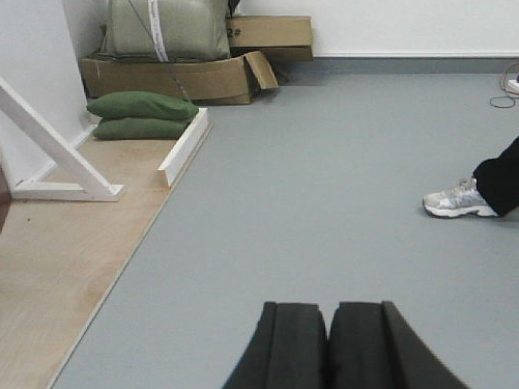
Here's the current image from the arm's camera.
Say someone nudges the green sandbag straight away from the middle of the picture. Would it slide right or left?
left
Pushing it away from the image centre, which direction does the green sandbag go: left or right?
left
